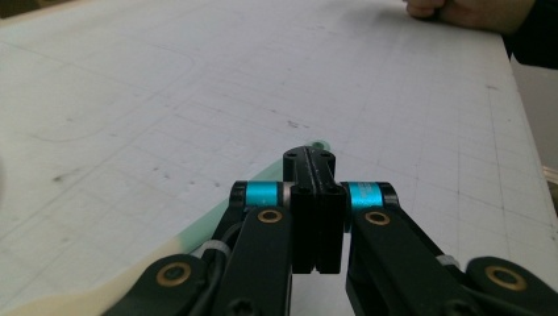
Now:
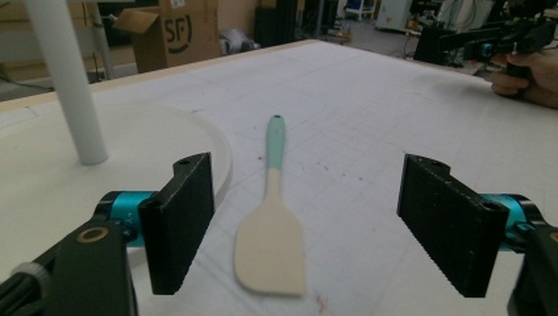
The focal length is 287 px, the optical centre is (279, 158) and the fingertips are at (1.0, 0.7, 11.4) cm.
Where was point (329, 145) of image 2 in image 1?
[181, 131]
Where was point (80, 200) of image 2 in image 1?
out of view
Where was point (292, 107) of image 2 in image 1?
[141, 73]
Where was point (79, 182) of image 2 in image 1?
out of view
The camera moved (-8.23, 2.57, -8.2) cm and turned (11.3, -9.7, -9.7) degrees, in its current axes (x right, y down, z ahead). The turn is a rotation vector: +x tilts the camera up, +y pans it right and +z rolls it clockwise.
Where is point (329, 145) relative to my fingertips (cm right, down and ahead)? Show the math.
Same point in image 1: (181, 131)
Lens distortion: small
With the camera's turn undone = (181, 131) rotated by (-11.3, 9.7, 9.7) degrees = (234, 176)
Parallax in x = 234 - 329 = -95 px
Pixels from centre = 234 - 279 = -45 px
Depth = (focal length × move right - pixels from centre × move ahead) / parallax = (287 × (-8.23) - (-45) × (-8.2)) / (-95) = (-2362.01 - 369) / (-95) = -2731.01 / (-95) = 28.7 cm
Right of the camera = (x - centre x) × depth / focal length = (329 - 279) × 28.7 / 287 = 5.0 cm
Down from the camera = (y - centre y) × depth / focal length = (145 - 158) × 28.7 / 287 = -1.3 cm
From the fingertips = (right, down, depth) - fingertips = (5.0, -1.3, 28.7) - (1.0, 0.7, 11.4) = (4.0, -2.0, 17.3) cm
If I closed now, would that point be between the fingertips? no
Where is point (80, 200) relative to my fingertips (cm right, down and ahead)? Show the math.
Same point in image 1: out of view, so can't triangulate
Depth ≈ 18.2 cm
Right of the camera = (x - centre x) × depth / focal length = (80 - 279) × 18.2 / 287 = -12.6 cm
Down from the camera = (y - centre y) × depth / focal length = (200 - 158) × 18.2 / 287 = 2.7 cm
From the fingertips = (right, down, depth) - fingertips = (-12.6, 2.7, 18.2) - (1.0, 0.7, 11.4) = (-13.6, 2.0, 6.8) cm
If I closed now, would that point be between the fingertips? no
